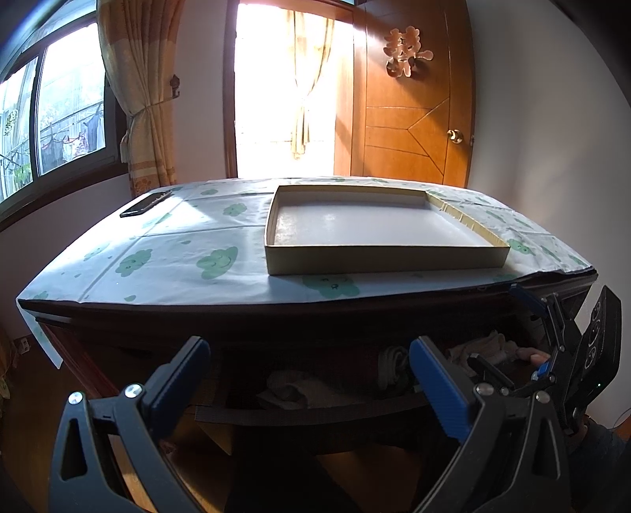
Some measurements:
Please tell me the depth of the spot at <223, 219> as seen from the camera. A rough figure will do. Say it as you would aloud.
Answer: Three hundred forty-two millimetres.
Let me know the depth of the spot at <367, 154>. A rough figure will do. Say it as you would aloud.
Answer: One thousand two hundred sixty-four millimetres.
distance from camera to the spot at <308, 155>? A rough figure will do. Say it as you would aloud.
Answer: Two thousand eight hundred thirty-nine millimetres.
